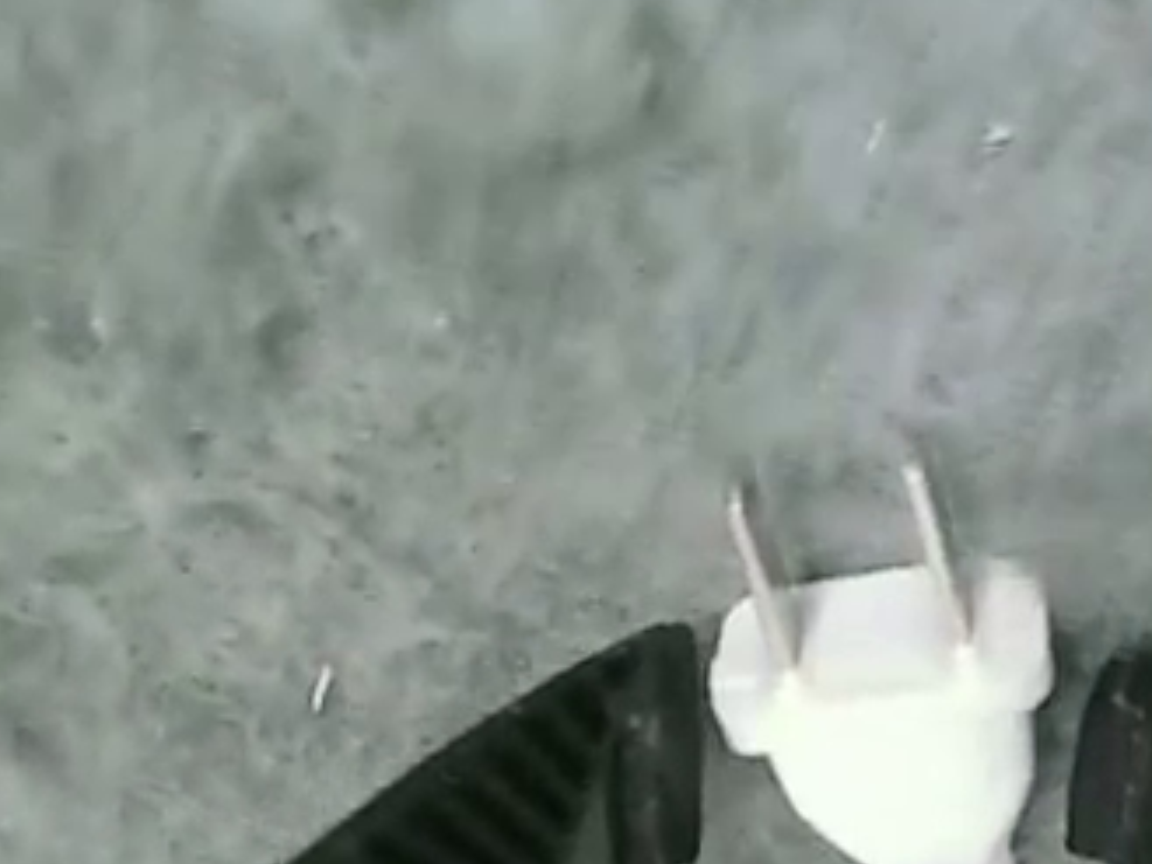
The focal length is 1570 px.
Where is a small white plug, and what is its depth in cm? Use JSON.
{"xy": [884, 687], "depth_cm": 11.4}
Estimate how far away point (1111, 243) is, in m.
0.111
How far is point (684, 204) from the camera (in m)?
0.114
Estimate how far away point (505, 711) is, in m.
0.111
